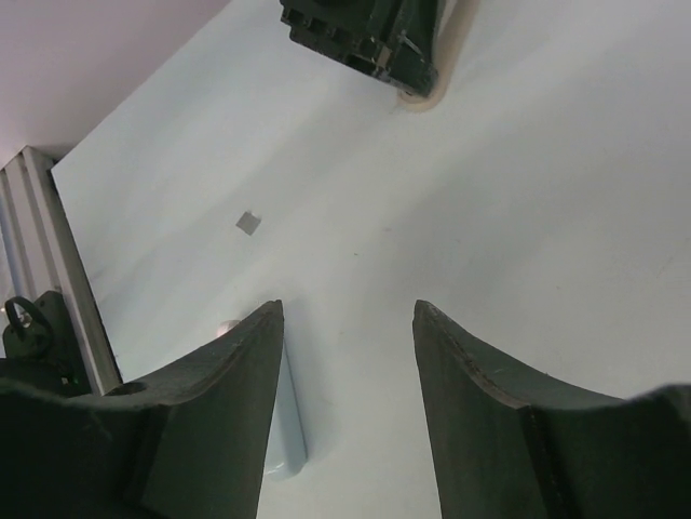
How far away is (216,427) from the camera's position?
0.076 m

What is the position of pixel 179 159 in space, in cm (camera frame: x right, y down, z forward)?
(-16.2, -9.7, 39.8)

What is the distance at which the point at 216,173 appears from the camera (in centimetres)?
37.4

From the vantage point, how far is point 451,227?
28.0cm

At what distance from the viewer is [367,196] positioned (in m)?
0.310

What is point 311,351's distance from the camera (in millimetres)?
290

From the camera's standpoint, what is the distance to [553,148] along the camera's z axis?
271mm

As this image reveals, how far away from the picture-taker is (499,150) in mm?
284

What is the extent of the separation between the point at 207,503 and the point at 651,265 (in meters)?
0.251

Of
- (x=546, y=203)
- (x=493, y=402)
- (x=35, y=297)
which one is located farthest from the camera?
(x=35, y=297)

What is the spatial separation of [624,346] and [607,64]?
18.3 centimetres

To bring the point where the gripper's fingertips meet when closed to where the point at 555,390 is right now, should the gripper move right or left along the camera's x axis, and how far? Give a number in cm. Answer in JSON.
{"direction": "right", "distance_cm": 3.6}

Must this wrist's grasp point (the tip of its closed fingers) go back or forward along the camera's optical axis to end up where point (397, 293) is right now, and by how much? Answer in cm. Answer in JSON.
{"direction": "forward", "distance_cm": 13.0}

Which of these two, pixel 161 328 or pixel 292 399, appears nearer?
pixel 292 399

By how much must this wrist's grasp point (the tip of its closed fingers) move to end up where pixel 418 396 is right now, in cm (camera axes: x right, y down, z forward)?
(4.2, 6.4, 10.6)

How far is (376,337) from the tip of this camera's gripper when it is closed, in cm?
13.2

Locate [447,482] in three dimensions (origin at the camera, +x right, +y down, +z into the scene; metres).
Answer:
(0.022, 0.050, 0.096)

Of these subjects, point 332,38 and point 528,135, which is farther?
point 528,135

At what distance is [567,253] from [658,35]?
157 mm

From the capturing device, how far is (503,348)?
24.6 centimetres

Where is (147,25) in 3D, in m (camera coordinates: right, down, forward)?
(-0.223, -0.260, 0.458)

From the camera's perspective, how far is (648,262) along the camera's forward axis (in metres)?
0.232

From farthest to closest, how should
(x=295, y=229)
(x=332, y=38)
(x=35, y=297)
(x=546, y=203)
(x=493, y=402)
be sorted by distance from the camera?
(x=35, y=297) → (x=295, y=229) → (x=546, y=203) → (x=332, y=38) → (x=493, y=402)

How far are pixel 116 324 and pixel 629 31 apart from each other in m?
0.449

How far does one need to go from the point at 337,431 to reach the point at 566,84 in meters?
0.273

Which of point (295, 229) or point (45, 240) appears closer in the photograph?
point (295, 229)
